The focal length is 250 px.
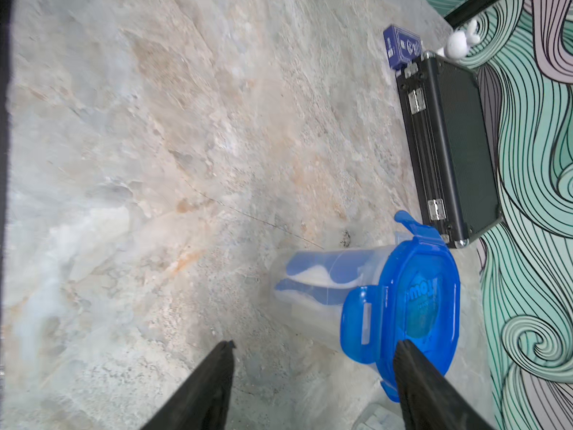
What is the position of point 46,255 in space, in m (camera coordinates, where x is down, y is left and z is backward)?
(0.024, 0.153, -0.174)

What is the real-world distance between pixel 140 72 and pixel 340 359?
0.339 m

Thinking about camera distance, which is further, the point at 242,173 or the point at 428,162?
the point at 428,162

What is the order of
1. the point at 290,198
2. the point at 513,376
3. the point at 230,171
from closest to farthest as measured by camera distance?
the point at 230,171
the point at 290,198
the point at 513,376

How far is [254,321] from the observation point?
0.243 meters

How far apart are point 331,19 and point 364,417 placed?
49.8 cm

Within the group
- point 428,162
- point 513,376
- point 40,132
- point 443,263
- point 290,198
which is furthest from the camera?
point 513,376

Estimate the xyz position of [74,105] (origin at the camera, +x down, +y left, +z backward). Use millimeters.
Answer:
(-72, 148, -188)

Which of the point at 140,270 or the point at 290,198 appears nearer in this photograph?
the point at 140,270

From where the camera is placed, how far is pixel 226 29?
25.5 centimetres

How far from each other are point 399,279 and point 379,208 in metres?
0.252

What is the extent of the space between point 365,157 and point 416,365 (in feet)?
1.042

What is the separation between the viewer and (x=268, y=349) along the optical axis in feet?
0.814

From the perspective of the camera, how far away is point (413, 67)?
1.265ft

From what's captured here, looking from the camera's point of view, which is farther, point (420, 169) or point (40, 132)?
point (420, 169)

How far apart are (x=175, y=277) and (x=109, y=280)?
42mm

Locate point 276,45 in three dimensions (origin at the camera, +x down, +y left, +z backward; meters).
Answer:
(-0.184, 0.011, -0.288)

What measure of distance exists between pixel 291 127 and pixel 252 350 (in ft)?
0.739

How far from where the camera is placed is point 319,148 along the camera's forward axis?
1.019ft

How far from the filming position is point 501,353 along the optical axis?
1.720 ft

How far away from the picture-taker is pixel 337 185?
1.055 ft

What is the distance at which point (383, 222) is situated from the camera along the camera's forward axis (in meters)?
0.364

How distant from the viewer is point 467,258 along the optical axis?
0.516m
